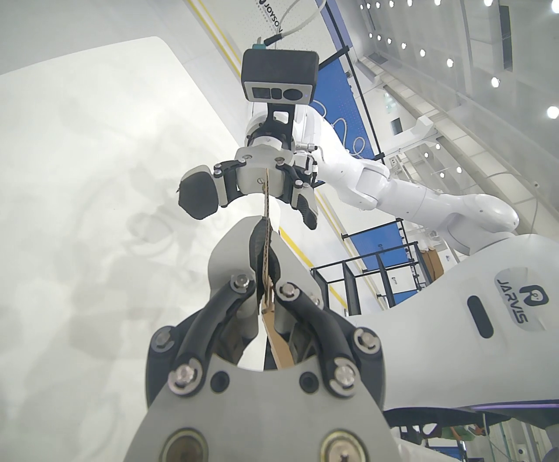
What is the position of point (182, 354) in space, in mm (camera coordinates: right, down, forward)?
(-26, 37, 63)

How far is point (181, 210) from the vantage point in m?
0.381

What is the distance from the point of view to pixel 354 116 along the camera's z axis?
2.589 metres

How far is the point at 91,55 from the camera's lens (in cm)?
30.0

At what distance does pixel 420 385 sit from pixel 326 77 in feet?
9.692

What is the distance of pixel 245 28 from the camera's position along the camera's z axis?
2177 millimetres

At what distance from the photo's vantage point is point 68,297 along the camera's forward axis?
8.28 inches

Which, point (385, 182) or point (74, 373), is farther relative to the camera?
point (385, 182)

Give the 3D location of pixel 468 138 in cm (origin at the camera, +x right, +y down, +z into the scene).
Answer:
(418.0, -199.7, 403.3)

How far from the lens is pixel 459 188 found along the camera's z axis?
437.3 centimetres

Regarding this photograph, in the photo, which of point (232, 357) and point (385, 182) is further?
point (385, 182)

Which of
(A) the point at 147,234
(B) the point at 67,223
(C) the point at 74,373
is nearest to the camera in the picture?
(C) the point at 74,373

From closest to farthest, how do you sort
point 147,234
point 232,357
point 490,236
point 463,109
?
point 232,357
point 147,234
point 490,236
point 463,109

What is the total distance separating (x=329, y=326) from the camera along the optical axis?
0.074 m

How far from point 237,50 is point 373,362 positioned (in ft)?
10.437

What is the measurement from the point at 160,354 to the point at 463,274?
50.0cm

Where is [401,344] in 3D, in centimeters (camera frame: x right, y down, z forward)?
(27.6, 22.3, 41.2)

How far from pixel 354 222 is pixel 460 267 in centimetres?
360.5

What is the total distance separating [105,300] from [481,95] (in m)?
5.880

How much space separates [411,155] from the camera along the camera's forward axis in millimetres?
5143

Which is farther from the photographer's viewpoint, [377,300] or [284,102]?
[377,300]

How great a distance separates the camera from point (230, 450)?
0.045 metres

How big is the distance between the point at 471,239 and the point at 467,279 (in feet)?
0.480
